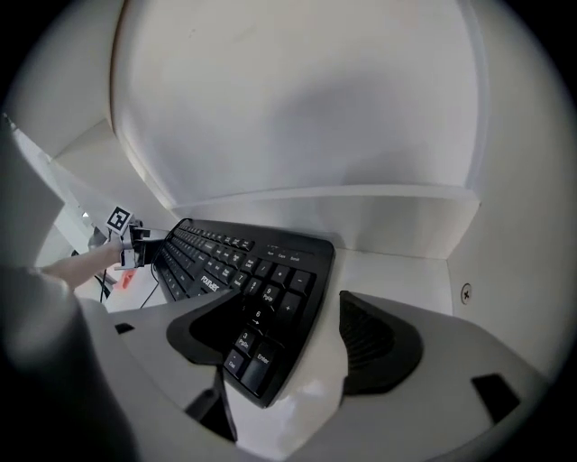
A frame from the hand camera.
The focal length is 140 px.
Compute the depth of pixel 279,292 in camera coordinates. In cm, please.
10.8 centimeters

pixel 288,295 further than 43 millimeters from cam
yep

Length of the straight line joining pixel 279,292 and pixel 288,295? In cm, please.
0.9 centimeters

